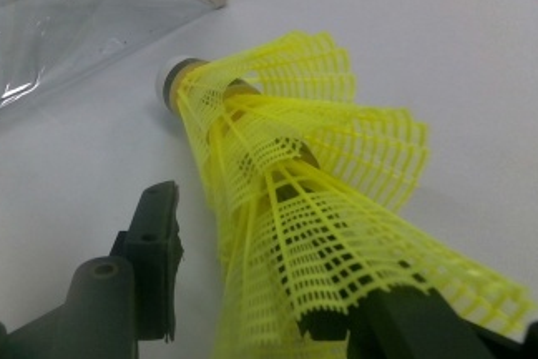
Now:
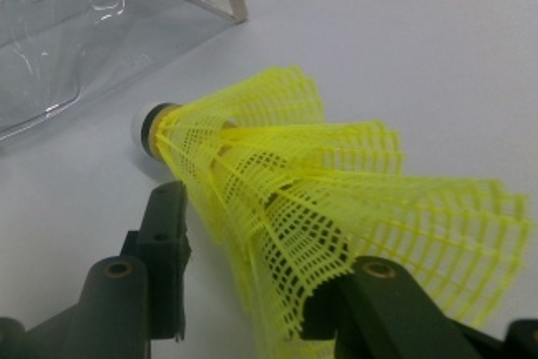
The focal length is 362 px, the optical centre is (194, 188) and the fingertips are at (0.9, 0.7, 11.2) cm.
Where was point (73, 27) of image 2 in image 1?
[31, 3]
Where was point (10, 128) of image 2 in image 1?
out of view
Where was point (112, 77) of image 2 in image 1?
[76, 62]
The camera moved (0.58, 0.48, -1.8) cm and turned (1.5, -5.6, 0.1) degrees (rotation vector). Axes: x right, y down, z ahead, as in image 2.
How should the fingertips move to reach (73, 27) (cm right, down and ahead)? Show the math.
Same point in image 1: (31, 3)
Lens distortion: small
With the camera's turn undone = (31, 3) rotated by (-1.5, 5.6, -0.1) degrees = (73, 22)
Disparity in y = 22 - 27 = -5 px, too small to triangulate
Estimated depth: about 27.2 cm
Right of the camera = (x - centre x) * depth / focal length = (73 - 194) * 27.2 / 362 = -9.1 cm
Down from the camera = (y - centre y) * depth / focal length = (27 - 188) * 27.2 / 362 = -12.1 cm
Offset = (right, down, depth) - fingertips = (-9.1, -12.1, 27.2) - (0.9, 0.7, 11.2) = (-10.0, -12.8, 16.0) cm
Would closing now pinch that exact spot? no
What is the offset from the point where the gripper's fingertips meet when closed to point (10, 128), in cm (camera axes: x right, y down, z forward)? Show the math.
Same point in image 1: out of view, so can't triangulate
Estimated depth: about 19.5 cm
Right of the camera = (x - centre x) * depth / focal length = (10 - 194) * 19.5 / 362 = -9.9 cm
Down from the camera = (y - centre y) * depth / focal length = (128 - 188) * 19.5 / 362 = -3.2 cm
Offset = (right, down, depth) - fingertips = (-9.9, -3.2, 19.5) - (0.9, 0.7, 11.2) = (-10.8, -3.9, 8.3) cm
Would closing now pinch that exact spot? no
